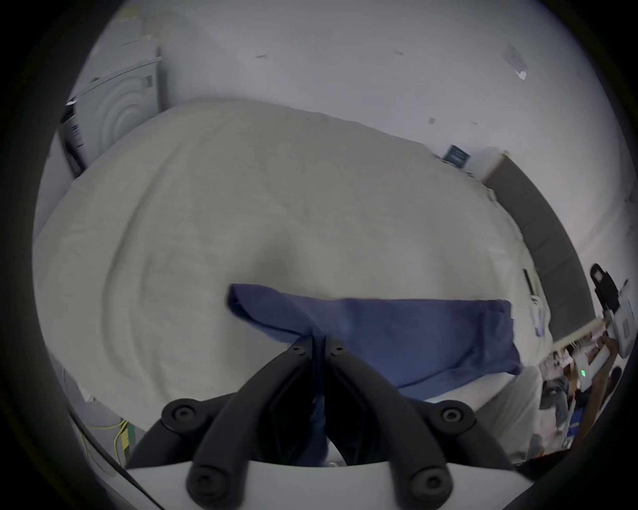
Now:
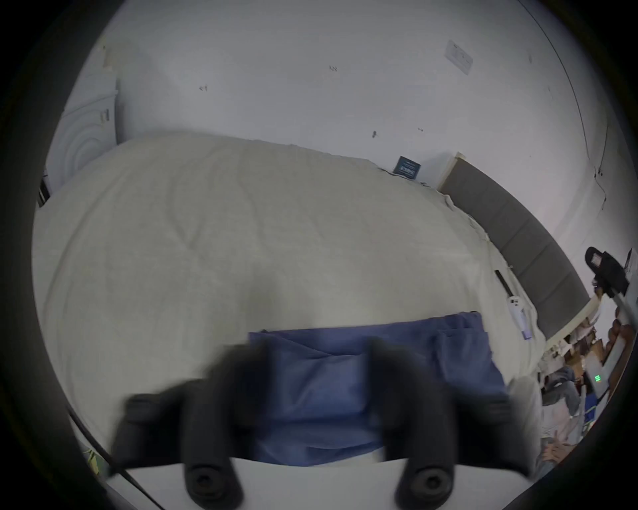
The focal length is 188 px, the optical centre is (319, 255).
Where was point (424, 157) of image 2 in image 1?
[474, 148]
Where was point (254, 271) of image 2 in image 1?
[363, 247]
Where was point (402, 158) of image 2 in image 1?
[453, 147]
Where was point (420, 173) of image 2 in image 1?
[468, 164]
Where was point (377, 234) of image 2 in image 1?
[442, 224]
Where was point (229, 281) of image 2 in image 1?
[346, 255]
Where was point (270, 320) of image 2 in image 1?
[382, 289]
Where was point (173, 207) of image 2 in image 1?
[269, 177]
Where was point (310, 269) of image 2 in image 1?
[402, 249]
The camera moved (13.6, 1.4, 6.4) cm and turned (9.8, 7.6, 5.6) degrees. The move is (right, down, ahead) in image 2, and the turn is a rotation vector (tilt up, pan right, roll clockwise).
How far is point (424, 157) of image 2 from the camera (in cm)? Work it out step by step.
Match in image 1: (474, 148)
Lens distortion: too large to triangulate
Estimated depth ~ 102.0 cm
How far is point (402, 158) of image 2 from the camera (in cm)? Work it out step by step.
Match in image 1: (453, 147)
Lens distortion: too large to triangulate
Estimated depth ~ 103.0 cm
